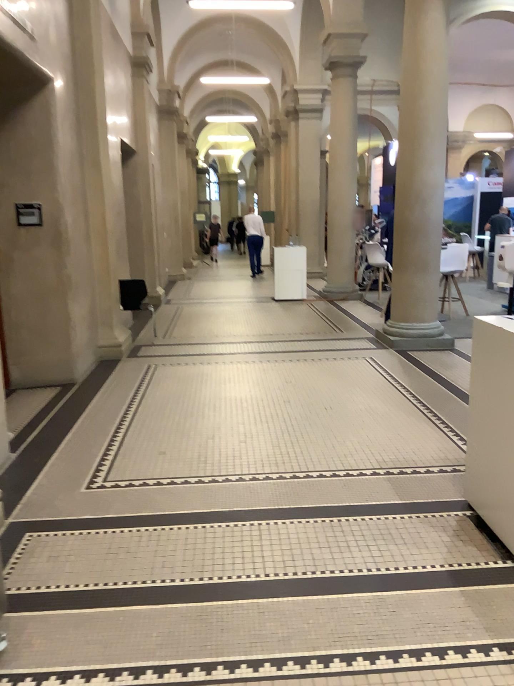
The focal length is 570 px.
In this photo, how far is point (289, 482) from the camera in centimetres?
323

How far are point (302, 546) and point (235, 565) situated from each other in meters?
0.33

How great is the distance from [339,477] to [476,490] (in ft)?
2.52

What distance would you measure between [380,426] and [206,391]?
1.56 meters

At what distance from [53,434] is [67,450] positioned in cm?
35

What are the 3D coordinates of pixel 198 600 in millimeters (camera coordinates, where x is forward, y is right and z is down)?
(2246, -228, 1044)

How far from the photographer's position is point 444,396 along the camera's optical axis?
14.7 feet

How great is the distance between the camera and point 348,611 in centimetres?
216

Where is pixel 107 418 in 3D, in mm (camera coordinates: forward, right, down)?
(4262, -1115, 618)

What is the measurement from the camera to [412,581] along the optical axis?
2.31 metres

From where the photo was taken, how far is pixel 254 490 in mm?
3141

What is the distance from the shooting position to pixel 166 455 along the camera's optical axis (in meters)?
3.61

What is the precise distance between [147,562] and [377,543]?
104cm

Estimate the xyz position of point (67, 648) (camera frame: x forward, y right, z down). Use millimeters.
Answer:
(2004, -666, 1102)

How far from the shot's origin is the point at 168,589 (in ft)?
7.58

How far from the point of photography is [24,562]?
2504 millimetres

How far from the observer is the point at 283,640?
202 centimetres
